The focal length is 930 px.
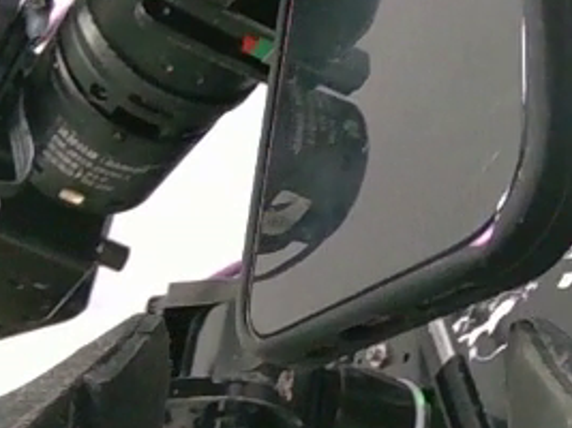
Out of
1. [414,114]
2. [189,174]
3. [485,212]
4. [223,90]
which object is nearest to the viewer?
[485,212]

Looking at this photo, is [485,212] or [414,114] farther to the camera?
[414,114]

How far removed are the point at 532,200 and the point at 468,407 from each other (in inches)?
14.49

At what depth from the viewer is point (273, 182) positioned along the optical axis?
0.555 ft

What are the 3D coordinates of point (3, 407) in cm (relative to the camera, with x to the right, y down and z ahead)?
(-3.1, 2.2, 10.7)

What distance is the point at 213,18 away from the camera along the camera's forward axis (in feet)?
0.696

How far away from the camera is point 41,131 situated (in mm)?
298

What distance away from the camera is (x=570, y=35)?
0.377 ft

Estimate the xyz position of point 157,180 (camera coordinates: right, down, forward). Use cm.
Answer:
(-4.1, -1.1, 30.9)

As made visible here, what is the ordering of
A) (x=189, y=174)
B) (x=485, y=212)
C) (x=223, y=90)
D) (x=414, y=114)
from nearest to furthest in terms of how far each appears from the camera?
(x=485, y=212) < (x=414, y=114) < (x=223, y=90) < (x=189, y=174)

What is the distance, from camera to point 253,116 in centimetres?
70.4

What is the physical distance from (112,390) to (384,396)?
36.0 centimetres

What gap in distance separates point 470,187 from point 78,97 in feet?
0.616

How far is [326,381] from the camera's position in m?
0.454

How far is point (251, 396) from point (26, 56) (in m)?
0.186

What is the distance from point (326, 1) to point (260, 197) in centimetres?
3.9

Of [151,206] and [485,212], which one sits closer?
[485,212]

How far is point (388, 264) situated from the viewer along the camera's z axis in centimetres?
12.5

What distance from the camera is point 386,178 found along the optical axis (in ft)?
0.440

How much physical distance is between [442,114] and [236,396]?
0.989ft

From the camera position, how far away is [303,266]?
0.148 m

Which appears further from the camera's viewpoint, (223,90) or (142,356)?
(223,90)

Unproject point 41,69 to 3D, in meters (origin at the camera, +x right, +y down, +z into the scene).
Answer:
(-0.073, -0.044, 0.291)
